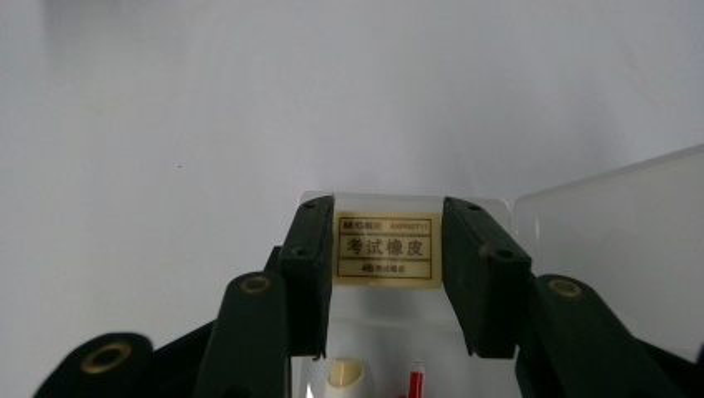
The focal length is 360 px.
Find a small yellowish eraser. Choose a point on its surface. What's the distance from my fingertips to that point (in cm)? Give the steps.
Where the fingertips would meet: at (380, 219), depth: about 11.2 cm
Small yellowish eraser: at (387, 251), depth: about 9.0 cm
Ahead = object depth - fingertip depth = 9.0 - 11.2 = -2.2 cm
Right of the fingertips: about 0.0 cm
Down from the fingertips: about 0.7 cm
Straight-line distance = sqrt(ahead^2 + right^2 + down^2) = sqrt((-2.2)^2 + 0.0^2 + 0.7^2) = 2.3 cm
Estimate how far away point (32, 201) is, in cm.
15.9
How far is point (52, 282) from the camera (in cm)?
14.9
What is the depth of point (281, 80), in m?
0.164
